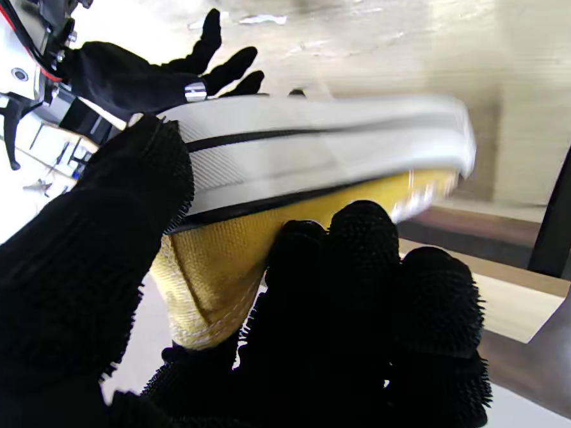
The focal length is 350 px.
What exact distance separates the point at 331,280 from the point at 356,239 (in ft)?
0.046

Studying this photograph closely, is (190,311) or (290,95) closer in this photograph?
(190,311)

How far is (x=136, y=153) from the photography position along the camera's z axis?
0.075 meters

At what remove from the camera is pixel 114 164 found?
7.2cm

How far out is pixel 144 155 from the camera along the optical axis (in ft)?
0.248

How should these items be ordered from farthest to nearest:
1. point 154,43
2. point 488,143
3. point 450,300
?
point 154,43 → point 488,143 → point 450,300

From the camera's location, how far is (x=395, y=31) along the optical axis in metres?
0.321

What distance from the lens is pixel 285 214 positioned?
126 millimetres

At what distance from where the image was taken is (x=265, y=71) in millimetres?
445

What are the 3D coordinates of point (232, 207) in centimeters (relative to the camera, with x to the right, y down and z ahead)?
(-1.8, -0.2, 11.3)

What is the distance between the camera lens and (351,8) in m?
0.316

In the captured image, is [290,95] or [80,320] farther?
[290,95]

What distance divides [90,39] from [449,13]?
1.683 feet

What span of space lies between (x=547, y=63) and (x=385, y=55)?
4.81 inches

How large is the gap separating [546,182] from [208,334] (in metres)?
0.435

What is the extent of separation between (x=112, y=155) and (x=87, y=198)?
0.050 ft

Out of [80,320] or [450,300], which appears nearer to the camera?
[80,320]

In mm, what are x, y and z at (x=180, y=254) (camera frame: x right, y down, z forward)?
(-32, 12, 103)

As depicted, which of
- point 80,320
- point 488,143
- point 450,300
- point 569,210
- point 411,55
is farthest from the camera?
point 488,143

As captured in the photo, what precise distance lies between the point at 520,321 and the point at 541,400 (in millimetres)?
174

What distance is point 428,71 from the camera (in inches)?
13.69

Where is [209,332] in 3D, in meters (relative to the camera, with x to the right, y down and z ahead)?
(-0.026, 0.041, 0.116)

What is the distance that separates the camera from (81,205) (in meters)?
0.061
